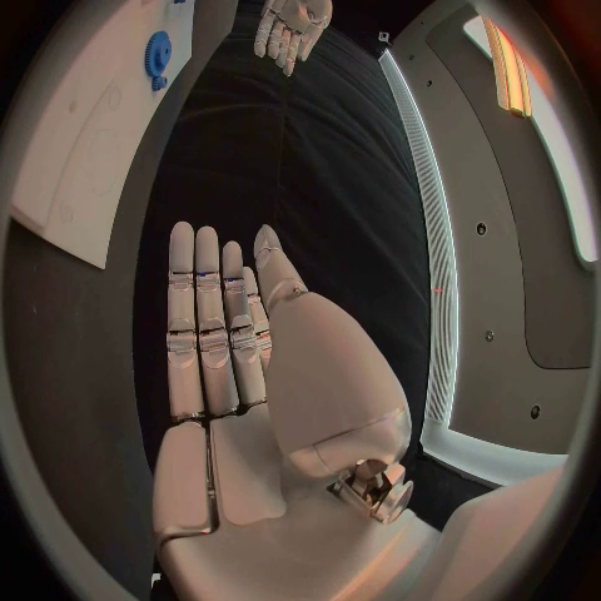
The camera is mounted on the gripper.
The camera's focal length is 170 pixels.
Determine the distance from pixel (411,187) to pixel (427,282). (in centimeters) 62 cm.
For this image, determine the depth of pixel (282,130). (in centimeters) 60 cm.
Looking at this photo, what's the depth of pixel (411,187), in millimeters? 1049 mm.
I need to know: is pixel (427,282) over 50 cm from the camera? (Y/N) Y.
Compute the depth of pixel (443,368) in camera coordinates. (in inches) 38 in.
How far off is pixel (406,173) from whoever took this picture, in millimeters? 1038 mm.
